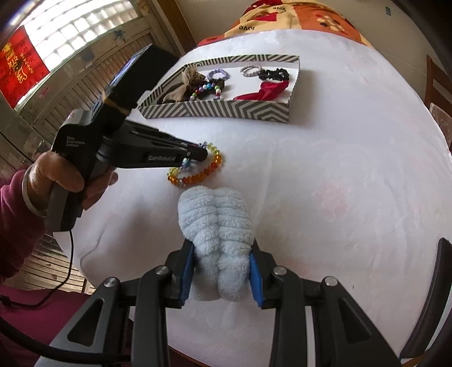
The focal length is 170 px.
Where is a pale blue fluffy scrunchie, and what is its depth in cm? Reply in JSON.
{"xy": [217, 225], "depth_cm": 10.5}
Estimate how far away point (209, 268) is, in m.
0.093
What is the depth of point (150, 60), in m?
0.093
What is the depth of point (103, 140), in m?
0.102
